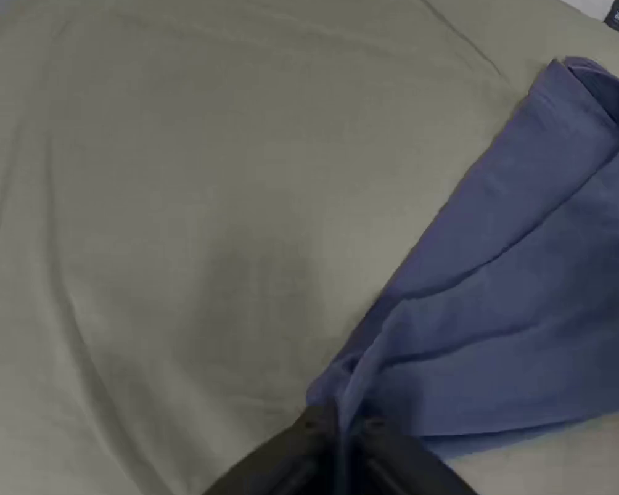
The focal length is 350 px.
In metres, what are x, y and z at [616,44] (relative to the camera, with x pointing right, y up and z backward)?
(0.680, 0.479, -0.494)

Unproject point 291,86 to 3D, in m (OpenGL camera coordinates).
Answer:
(-0.012, 0.096, -0.196)

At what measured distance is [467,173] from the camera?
0.171 meters

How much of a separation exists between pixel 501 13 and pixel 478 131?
1.103 ft

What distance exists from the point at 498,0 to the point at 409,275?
1.813ft

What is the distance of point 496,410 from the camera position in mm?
115

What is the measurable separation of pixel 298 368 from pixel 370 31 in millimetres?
262

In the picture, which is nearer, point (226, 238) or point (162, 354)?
point (162, 354)

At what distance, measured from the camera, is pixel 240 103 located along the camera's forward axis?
0.184 m

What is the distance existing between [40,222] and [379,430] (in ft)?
0.549

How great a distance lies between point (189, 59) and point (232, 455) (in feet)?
0.753

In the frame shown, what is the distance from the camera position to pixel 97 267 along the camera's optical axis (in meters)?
0.128

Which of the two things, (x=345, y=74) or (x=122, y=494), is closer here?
(x=122, y=494)

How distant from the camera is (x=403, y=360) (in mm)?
125

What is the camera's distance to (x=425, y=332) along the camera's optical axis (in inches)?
5.05

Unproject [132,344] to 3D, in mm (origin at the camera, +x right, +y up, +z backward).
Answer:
(-64, -34, -113)

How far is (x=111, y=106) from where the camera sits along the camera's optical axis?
181 millimetres

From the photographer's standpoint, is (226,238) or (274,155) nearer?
(226,238)

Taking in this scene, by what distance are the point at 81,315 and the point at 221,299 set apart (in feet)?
0.188

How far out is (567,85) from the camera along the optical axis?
0.241m

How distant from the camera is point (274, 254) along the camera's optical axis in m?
0.136

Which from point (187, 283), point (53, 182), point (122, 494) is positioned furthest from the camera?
point (53, 182)

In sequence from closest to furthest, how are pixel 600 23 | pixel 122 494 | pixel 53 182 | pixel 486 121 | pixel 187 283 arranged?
pixel 122 494
pixel 187 283
pixel 53 182
pixel 486 121
pixel 600 23
